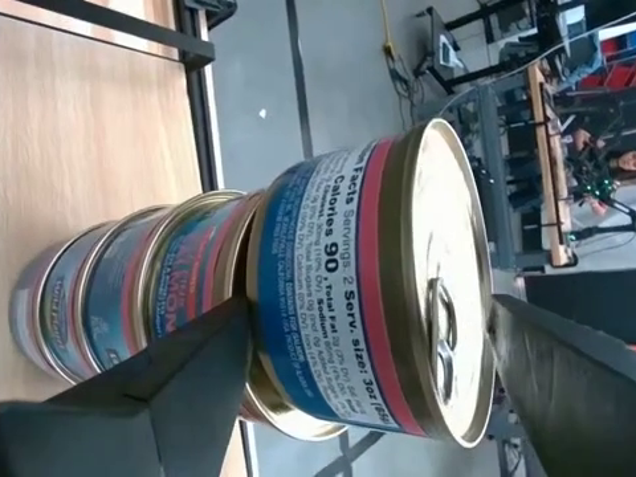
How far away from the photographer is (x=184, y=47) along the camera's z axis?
291 mm

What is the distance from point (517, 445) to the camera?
3351 millimetres

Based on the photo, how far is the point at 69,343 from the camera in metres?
0.173

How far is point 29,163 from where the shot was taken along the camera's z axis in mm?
227

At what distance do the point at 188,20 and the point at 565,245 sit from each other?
9.052 feet

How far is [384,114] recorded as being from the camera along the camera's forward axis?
2847 mm

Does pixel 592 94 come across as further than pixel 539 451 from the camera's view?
Yes

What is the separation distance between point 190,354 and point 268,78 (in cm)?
207.2

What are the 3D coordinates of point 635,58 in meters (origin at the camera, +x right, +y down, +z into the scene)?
(2.826, -1.599, 3.669)

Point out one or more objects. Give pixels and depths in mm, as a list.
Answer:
- top tin [367,284]: 91 mm

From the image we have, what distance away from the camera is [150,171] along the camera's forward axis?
0.282 m

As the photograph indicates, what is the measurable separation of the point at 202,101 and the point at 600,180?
3448 mm

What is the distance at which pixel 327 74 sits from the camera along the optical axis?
93.77 inches

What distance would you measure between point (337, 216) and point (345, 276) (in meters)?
0.014

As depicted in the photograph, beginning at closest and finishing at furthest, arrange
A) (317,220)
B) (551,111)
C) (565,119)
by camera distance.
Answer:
1. (317,220)
2. (551,111)
3. (565,119)

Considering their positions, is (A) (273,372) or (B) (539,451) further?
(A) (273,372)

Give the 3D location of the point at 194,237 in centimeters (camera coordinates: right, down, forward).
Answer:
(-3.8, 0.0, 13.3)

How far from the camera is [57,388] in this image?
0.225 meters
